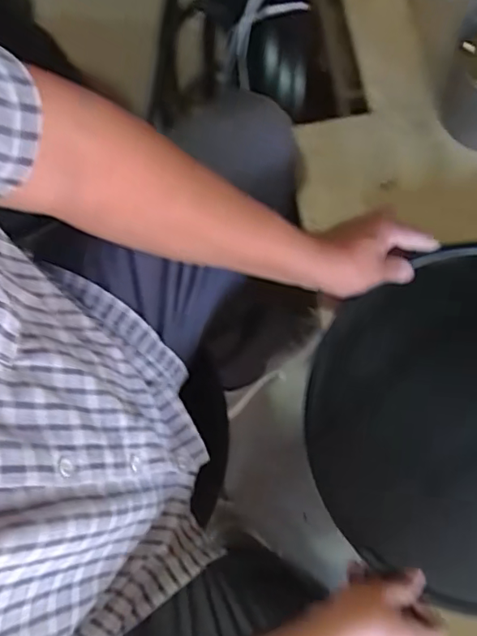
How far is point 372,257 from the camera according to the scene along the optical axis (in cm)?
53.4

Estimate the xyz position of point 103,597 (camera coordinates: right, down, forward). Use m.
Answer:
(-0.110, 0.231, 0.413)

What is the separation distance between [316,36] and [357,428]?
52.0 centimetres

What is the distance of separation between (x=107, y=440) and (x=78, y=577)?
0.314ft

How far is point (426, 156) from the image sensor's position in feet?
2.250

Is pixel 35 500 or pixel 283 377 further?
pixel 283 377

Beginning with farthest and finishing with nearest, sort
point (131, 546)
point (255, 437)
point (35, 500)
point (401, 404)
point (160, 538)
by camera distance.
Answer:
1. point (255, 437)
2. point (401, 404)
3. point (160, 538)
4. point (131, 546)
5. point (35, 500)

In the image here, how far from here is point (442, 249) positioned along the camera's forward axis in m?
0.577

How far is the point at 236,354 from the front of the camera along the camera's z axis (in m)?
0.863

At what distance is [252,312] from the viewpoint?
2.788 ft

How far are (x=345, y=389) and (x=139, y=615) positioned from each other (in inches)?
11.46

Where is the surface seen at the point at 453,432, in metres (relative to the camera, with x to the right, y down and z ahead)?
(0.222, 0.120, 0.504)

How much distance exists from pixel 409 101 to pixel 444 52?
0.064 meters

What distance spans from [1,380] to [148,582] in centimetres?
23.8

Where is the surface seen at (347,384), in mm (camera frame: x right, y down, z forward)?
(117, 74, 542)

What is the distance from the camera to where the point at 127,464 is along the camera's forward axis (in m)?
0.398

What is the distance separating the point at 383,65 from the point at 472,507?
592 millimetres

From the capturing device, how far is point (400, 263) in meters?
0.568

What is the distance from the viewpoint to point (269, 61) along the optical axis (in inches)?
31.82

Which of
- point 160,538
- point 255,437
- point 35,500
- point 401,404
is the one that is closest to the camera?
point 35,500

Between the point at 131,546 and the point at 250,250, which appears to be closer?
the point at 131,546

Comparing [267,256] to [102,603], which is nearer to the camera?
[102,603]

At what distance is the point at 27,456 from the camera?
1.013 ft
